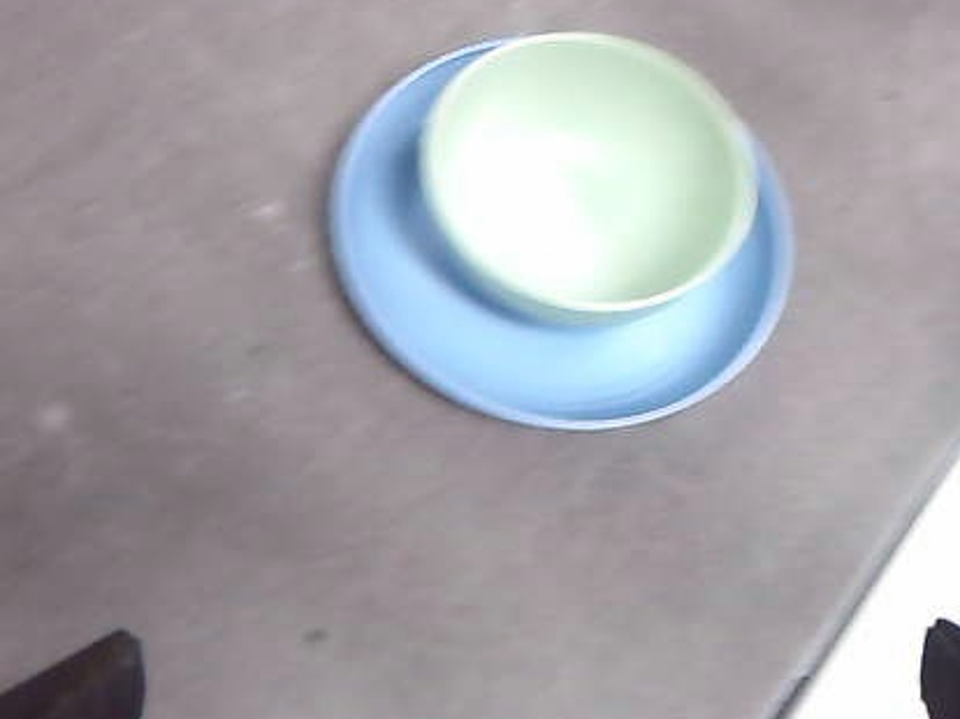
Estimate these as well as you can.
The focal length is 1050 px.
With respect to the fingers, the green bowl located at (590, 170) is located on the right.
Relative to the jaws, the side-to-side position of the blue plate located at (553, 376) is 0.006 metres right.
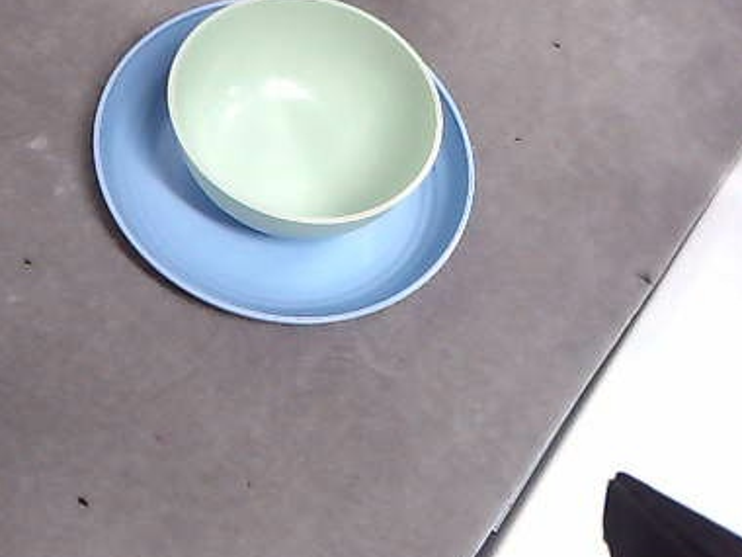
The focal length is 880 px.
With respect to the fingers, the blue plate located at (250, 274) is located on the left.
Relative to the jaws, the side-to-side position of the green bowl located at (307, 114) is 0.014 metres right.
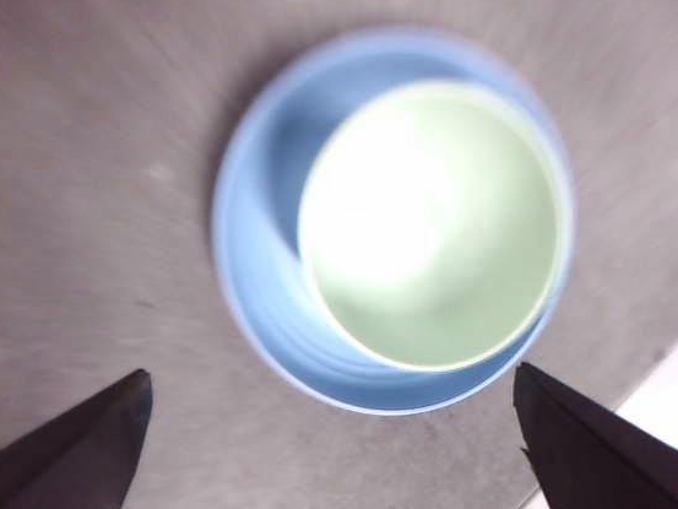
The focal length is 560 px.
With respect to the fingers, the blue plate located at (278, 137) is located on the left.
